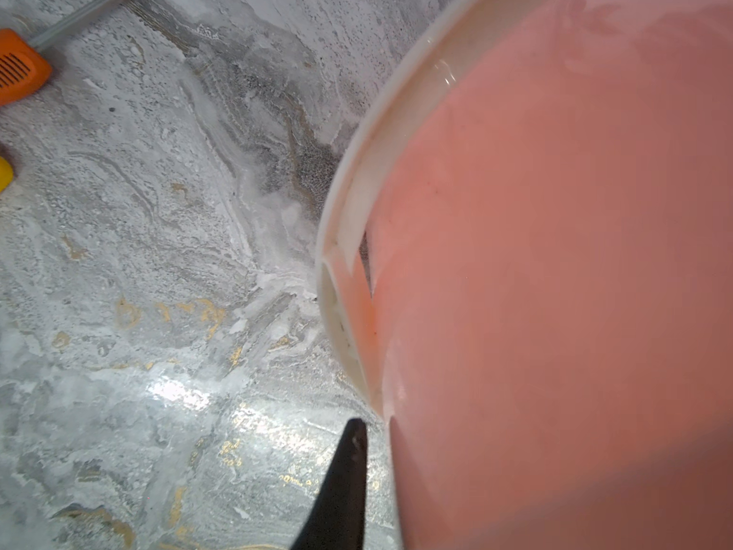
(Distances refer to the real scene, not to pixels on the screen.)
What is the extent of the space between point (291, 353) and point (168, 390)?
70 mm

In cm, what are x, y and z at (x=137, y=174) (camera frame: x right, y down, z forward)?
(-12.6, -5.3, 18.3)

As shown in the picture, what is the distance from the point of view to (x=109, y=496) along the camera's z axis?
0.642ft

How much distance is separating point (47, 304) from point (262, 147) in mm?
137

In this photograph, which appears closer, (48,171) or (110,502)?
(48,171)

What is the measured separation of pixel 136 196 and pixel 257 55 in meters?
0.103

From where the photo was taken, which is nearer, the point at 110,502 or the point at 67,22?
the point at 67,22

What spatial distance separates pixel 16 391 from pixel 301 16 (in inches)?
9.85

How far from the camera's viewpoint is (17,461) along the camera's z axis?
186 mm

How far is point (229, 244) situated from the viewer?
0.197m

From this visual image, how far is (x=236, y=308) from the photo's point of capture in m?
0.201

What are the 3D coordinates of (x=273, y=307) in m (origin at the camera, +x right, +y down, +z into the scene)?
(-0.057, 0.018, 0.205)

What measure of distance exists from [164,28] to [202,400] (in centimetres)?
19.9

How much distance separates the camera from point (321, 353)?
21.2 cm

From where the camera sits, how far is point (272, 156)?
197mm

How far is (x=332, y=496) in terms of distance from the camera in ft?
0.240

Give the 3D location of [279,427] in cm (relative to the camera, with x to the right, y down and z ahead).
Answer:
(-5.4, 9.0, 21.1)

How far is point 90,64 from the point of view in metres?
0.173

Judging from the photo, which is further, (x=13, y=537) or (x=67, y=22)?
(x=13, y=537)

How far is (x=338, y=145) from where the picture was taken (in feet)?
0.667

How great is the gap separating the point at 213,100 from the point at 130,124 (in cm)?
4.5
